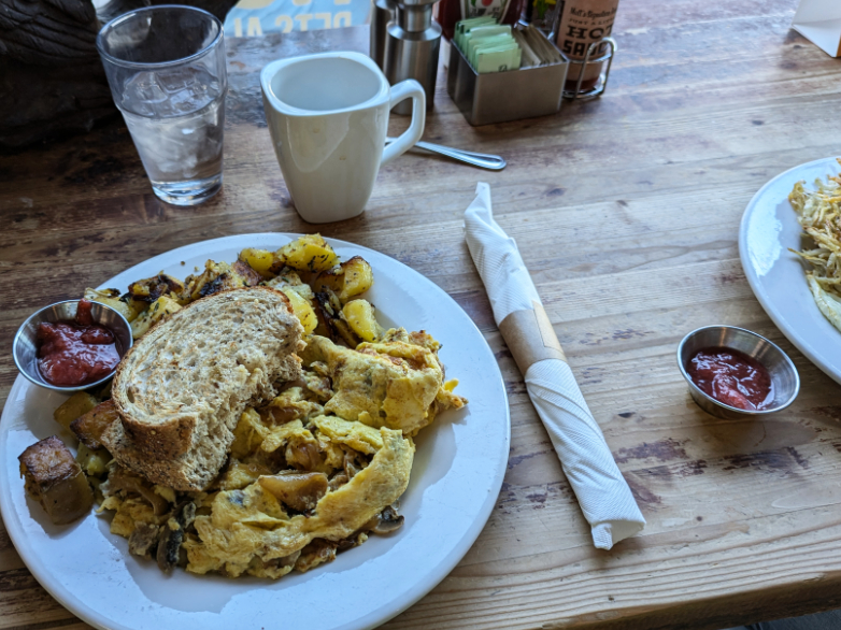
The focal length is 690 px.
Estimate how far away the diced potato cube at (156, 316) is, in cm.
41.4
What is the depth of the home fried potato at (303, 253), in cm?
44.7
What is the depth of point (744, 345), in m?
0.41
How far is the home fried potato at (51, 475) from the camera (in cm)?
33.0
